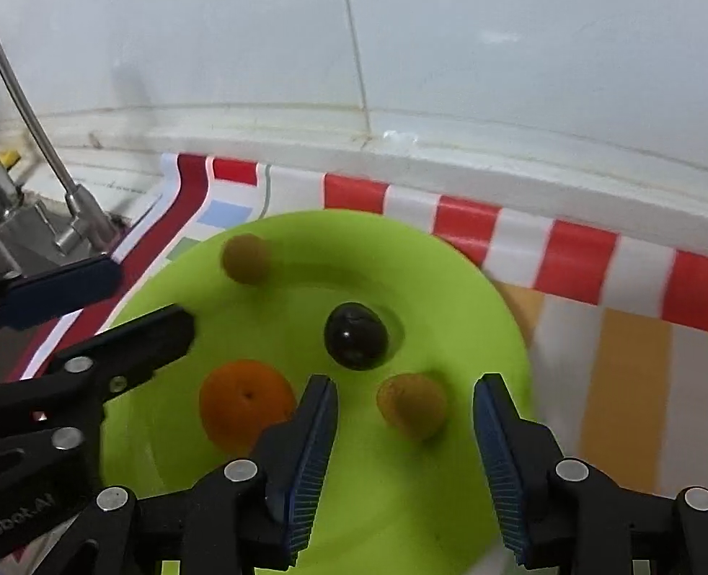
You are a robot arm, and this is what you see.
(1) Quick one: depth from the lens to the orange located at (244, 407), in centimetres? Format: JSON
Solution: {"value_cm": 16.4}
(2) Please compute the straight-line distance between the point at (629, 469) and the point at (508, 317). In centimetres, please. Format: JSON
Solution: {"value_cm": 8.7}
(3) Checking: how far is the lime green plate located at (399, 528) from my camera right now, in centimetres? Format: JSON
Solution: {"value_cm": 14.7}
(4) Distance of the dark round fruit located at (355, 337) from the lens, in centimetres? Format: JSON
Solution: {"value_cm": 18.7}
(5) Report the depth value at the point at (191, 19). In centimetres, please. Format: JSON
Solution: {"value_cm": 23.8}
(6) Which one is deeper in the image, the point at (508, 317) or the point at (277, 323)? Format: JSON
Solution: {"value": "point at (277, 323)"}
